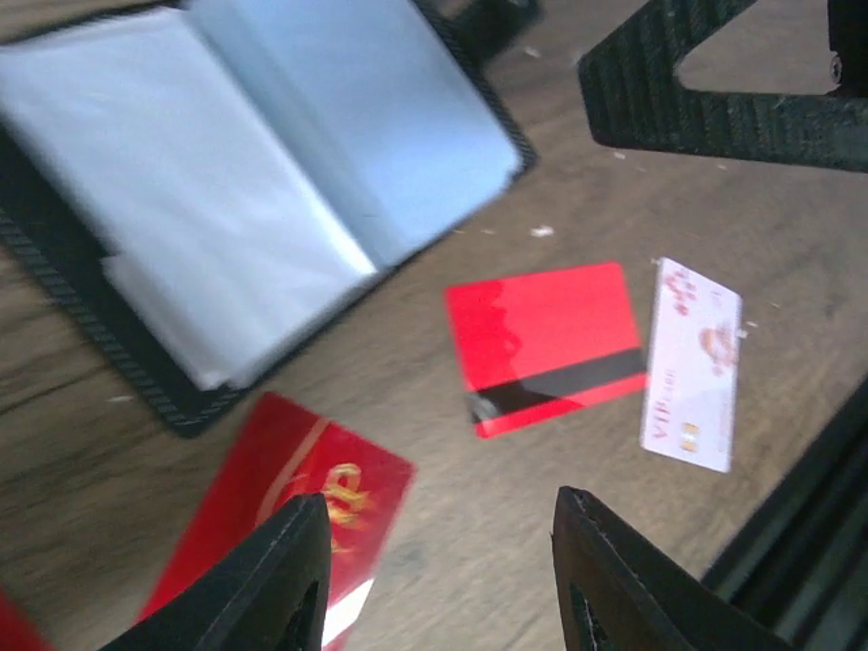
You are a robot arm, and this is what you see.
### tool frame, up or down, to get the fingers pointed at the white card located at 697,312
In the gripper frame, pointing straight at the white card located at 697,312 requires the gripper to move down.

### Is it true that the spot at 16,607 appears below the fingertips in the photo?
Yes.

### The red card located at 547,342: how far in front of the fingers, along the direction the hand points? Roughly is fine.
Approx. 11 cm.

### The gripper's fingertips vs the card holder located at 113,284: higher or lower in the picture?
The gripper's fingertips are lower in the picture.

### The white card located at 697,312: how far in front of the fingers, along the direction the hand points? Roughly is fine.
Approx. 15 cm.

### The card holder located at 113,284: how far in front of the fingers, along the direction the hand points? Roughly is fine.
Approx. 6 cm.

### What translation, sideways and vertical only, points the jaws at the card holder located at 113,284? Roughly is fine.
The move is 9 cm to the left and 2 cm up.

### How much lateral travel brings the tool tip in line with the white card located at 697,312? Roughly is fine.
I'd say 12 cm to the right.

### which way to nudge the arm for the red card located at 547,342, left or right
Right.

